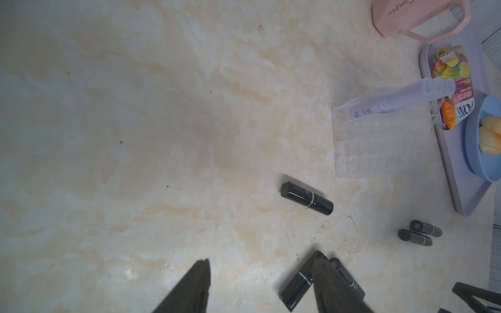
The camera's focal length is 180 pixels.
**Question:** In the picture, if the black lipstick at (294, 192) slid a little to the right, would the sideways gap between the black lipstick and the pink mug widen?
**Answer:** No

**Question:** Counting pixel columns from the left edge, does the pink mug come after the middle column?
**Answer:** Yes

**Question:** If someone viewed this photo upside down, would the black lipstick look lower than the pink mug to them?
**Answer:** No

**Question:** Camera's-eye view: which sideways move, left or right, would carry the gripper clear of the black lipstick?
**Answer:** Left

